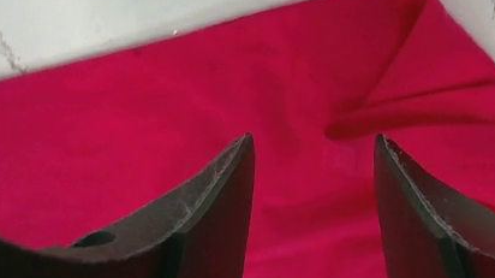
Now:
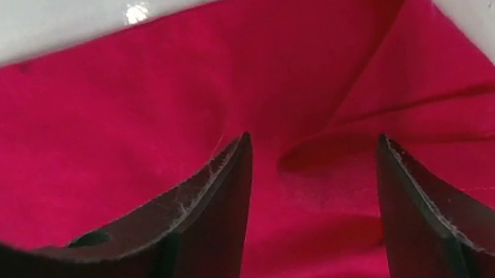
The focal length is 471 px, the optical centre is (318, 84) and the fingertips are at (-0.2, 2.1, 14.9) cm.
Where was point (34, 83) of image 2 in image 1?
[143, 64]
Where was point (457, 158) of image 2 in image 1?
[465, 138]
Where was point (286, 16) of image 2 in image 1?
[334, 19]
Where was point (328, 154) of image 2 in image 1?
[363, 129]
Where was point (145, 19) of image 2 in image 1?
[229, 18]
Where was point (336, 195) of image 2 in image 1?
[366, 164]
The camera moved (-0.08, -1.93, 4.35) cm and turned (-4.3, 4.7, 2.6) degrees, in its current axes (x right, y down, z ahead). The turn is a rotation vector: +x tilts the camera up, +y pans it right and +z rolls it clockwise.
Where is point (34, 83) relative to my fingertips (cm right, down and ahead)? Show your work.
In image 1: (143, 64)
Lens distortion: small
Corrected for the turn = (143, 64) rotated by (4.3, -4.7, -2.6) degrees = (95, 36)
Disparity in x = 95 - 34 = 61 px
Pixels from centre = 95 - 318 = -223 px
Depth = (focal length × move right - pixels from centre × move ahead) / disparity = (471 × (-0.08) - (-223) × 4.35) / 61 = (-37.68 - (-970.05)) / 61 = 932.37 / 61 = 15.3 cm
Right of the camera = (x - centre x) × depth / focal length = (34 - 318) × 15.3 / 471 = -9.2 cm
Down from the camera = (y - centre y) × depth / focal length = (83 - 84) × 15.3 / 471 = 0.0 cm
Offset = (right, down, depth) - fingertips = (-9.2, 0.0, 15.3) - (-0.2, 2.1, 14.9) = (-9.0, -2.1, 0.4) cm
Between the fingers? no
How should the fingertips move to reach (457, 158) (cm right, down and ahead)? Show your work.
In image 1: (465, 138)
Lens distortion: small
Corrected for the turn = (465, 138) rotated by (4.3, -4.7, -2.6) degrees = (424, 96)
Disparity in y = 96 - 158 = -62 px
Pixels from centre = 96 - 84 = 12 px
Depth = (focal length × move down - pixels from centre × move ahead) / disparity = (471 × (-1.93) - 12 × 4.35) / (-62) = (-909.03 - 52.2) / (-62) = -961.23 / (-62) = 15.5 cm
Right of the camera = (x - centre x) × depth / focal length = (457 - 318) × 15.5 / 471 = 4.6 cm
Down from the camera = (y - centre y) × depth / focal length = (158 - 84) × 15.5 / 471 = 2.4 cm
Offset = (right, down, depth) - fingertips = (4.6, 2.4, 15.5) - (-0.2, 2.1, 14.9) = (4.8, 0.3, 0.6) cm
Between the fingers? maybe
